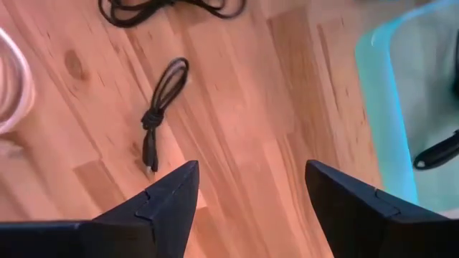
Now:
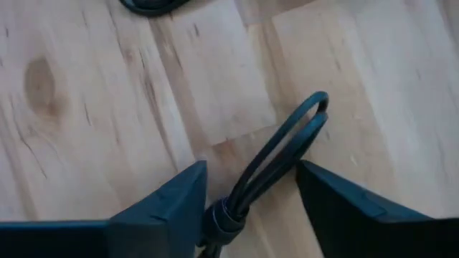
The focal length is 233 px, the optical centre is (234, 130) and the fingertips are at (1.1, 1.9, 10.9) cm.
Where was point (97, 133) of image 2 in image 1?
[108, 90]
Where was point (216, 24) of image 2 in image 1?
[159, 32]
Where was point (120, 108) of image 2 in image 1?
[117, 76]
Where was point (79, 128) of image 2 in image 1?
[99, 87]
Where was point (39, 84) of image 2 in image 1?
[73, 64]
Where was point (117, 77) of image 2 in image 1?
[113, 60]
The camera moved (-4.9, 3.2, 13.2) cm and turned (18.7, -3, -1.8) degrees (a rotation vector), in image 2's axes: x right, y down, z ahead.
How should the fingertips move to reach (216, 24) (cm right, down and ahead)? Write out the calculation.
Same point in image 1: (159, 32)
Lens distortion: small
Corrected for the turn = (159, 32) rotated by (-18.7, 3, 1.8) degrees = (179, 112)
Parallax in y = 112 − 24 = 88 px
Pixels from centre = 112 − 130 = -18 px
Depth = (focal length × move down − pixels from centre × move ahead) ÷ parallax = (233 × 3.2 − (-18) × 13.2) ÷ 88 = (745.6 − (-237.6)) ÷ 88 = 983.2 ÷ 88 = 11.2 cm
Right of the camera = (x − centre x) × depth ÷ focal length = (216 − 234) × 11.2 ÷ 233 = -0.9 cm
Down from the camera = (y − centre y) × depth ÷ focal length = (24 − 130) × 11.2 ÷ 233 = -5.1 cm
Offset = (right, down, depth) − fingertips = (-0.9, -5.1, 11.2) − (1.1, 1.9, 10.9) = (-2.0, -7.0, 0.3) cm
If I closed now, would that point be between the fingertips? no
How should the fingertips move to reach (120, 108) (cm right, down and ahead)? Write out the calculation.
Same point in image 1: (117, 76)
Lens distortion: small
Corrected for the turn = (117, 76) rotated by (-18.7, 3, 1.8) degrees = (135, 150)
Parallax in y = 150 − 108 = 42 px
Pixels from centre = 150 − 130 = 20 px
Depth = (focal length × move down − pixels from centre × move ahead) ÷ parallax = (233 × 3.2 − 20 × 13.2) ÷ 42 = (745.6 − 264) ÷ 42 = 481.6 ÷ 42 = 11.5 cm
Right of the camera = (x − centre x) × depth ÷ focal length = (120 − 234) × 11.5 ÷ 233 = -5.6 cm
Down from the camera = (y − centre y) × depth ÷ focal length = (108 − 130) × 11.5 ÷ 233 = -1.1 cm
Offset = (right, down, depth) − fingertips = (-5.6, -1.1, 11.5) − (1.1, 1.9, 10.9) = (-6.7, -3.0, 0.6) cm
If I closed now, would that point be between the fingertips? no
